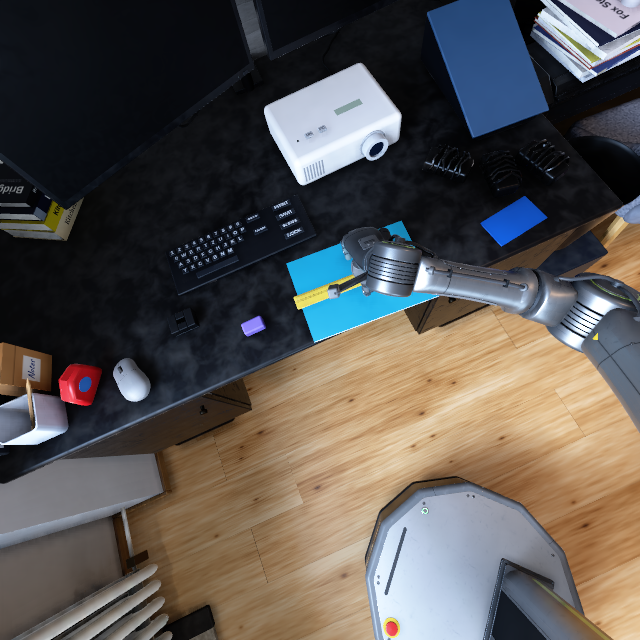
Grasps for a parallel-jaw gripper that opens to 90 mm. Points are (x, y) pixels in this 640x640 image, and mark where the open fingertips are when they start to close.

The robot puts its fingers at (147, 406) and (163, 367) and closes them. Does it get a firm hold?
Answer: No

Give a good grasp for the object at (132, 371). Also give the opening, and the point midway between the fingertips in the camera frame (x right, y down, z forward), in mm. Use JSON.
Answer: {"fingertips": [[127, 401], [142, 362]], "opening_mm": 90, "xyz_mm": [-419, 140, 809]}

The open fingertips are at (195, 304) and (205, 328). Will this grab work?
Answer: No

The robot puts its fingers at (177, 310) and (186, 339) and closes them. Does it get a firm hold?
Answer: Yes

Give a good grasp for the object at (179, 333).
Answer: [[180, 309], [187, 338]]

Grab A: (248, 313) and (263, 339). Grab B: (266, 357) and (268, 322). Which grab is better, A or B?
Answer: A

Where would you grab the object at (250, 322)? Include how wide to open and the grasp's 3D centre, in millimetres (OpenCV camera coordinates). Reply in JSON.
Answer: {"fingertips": [[250, 317], [258, 336]], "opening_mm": 52, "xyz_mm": [-150, 16, 821]}

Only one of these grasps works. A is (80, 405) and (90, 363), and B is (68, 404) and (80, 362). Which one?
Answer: B

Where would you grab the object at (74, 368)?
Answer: [[70, 404], [80, 362]]

